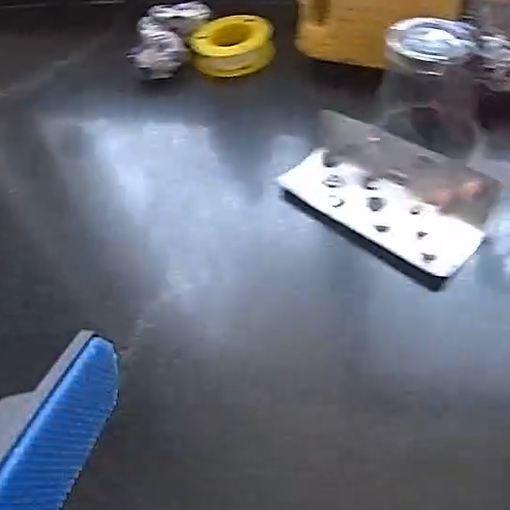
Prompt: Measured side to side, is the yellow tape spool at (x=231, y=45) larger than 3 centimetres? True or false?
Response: true

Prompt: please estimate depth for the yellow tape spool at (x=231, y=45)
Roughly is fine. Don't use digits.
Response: forty-two centimetres

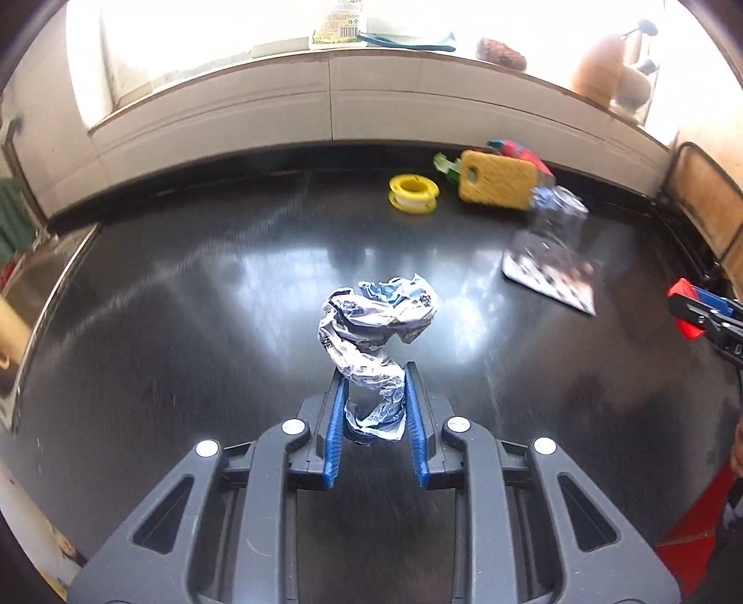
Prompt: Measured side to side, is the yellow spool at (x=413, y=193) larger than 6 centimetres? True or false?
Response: false

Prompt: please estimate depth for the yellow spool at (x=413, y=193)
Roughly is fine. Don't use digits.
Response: thirty centimetres

